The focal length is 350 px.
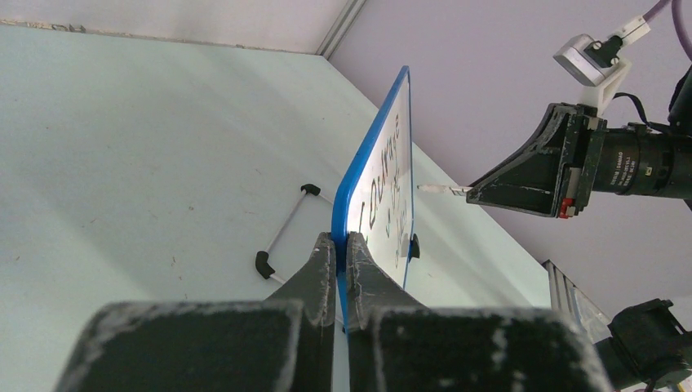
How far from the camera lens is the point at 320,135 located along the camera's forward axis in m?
0.551

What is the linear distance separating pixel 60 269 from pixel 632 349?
0.627 m

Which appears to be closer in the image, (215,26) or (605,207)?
(215,26)

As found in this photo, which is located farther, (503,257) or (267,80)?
(503,257)

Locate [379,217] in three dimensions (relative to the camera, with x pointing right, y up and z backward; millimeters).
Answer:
(20, -13, -221)

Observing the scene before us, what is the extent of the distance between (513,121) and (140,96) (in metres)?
0.672

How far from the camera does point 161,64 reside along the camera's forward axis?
430 mm

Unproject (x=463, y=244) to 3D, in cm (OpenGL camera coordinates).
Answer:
(19.4, -8.2, -59.3)

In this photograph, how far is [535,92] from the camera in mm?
696

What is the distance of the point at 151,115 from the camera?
36.0 cm

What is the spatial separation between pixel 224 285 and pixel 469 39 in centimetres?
68.6

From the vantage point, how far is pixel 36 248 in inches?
8.66

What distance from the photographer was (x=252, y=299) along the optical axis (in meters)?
0.287

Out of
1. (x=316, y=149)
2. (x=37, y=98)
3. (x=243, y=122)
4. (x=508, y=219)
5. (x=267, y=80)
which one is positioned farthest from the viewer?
(x=508, y=219)

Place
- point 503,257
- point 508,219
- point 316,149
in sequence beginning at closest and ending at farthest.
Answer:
point 316,149 < point 503,257 < point 508,219

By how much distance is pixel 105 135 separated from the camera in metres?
0.310

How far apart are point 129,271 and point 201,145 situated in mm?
170

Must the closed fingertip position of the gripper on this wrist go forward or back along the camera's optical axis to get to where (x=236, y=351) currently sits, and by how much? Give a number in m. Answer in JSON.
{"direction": "back", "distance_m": 0.118}

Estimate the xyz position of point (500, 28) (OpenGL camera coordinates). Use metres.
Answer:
(0.301, 0.331, -0.690)

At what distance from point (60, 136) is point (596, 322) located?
910 millimetres

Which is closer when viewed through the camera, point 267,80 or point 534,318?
point 534,318

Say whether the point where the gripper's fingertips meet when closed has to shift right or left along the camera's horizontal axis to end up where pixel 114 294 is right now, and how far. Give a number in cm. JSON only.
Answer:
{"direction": "left", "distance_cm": 15.2}

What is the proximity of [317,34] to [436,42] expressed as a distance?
0.863 feet

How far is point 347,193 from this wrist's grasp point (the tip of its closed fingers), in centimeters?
2.0

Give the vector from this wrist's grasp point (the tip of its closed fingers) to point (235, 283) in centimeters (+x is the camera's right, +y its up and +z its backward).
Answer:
(-9.1, -5.3, -13.9)

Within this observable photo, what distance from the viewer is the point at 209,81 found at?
470mm

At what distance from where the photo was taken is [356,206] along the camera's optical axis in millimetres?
161
